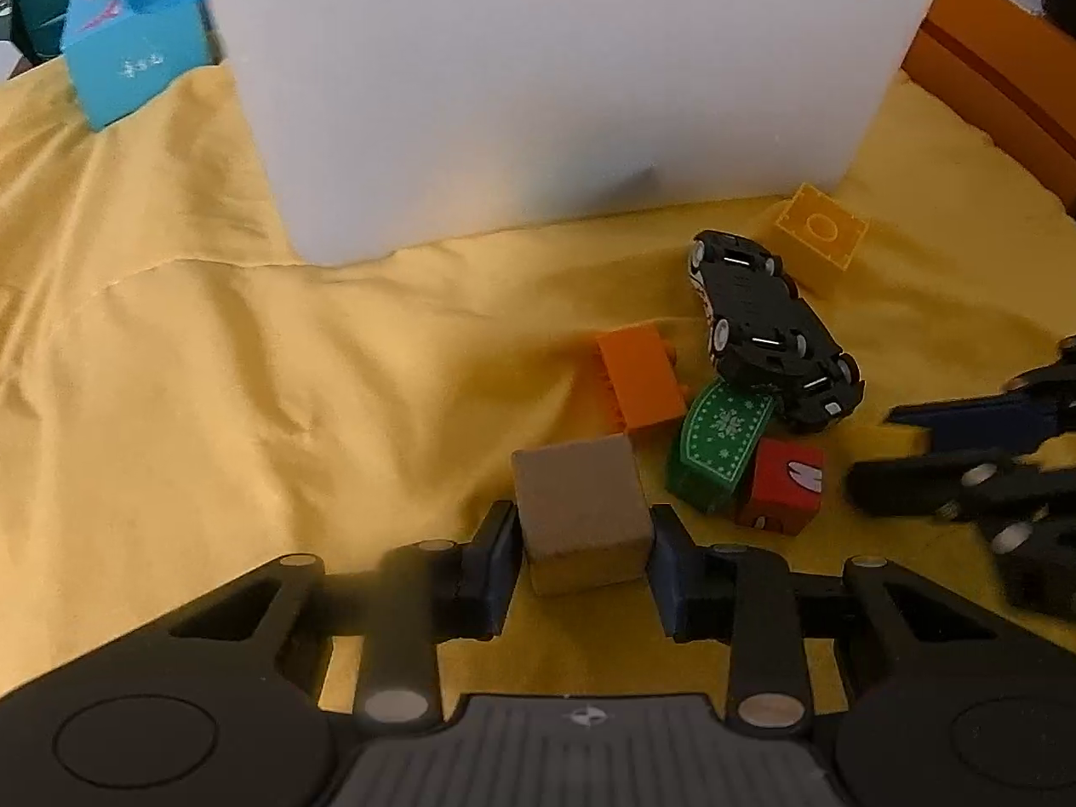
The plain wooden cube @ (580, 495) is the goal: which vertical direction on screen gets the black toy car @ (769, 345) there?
Down.
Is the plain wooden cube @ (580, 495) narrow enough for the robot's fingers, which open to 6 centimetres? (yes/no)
Yes.
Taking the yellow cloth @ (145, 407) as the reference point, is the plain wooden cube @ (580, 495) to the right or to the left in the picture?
Right.
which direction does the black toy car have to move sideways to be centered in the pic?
Left.
